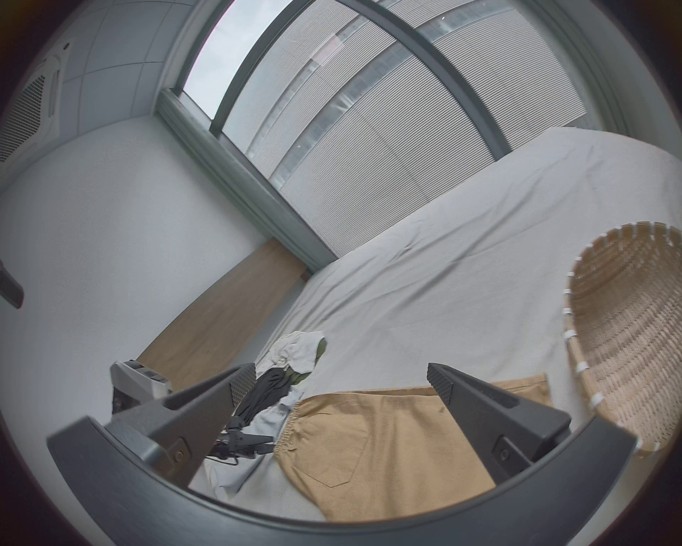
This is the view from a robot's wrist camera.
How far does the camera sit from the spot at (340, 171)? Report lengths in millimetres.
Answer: About 1151 millimetres
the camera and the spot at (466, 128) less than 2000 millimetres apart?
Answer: Yes
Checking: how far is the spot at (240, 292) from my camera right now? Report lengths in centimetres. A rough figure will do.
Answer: About 110 centimetres
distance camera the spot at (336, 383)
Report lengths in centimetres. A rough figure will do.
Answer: About 41 centimetres
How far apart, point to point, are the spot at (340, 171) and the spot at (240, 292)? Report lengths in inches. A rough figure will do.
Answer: About 41 inches
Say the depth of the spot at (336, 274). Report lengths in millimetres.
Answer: About 1103 millimetres
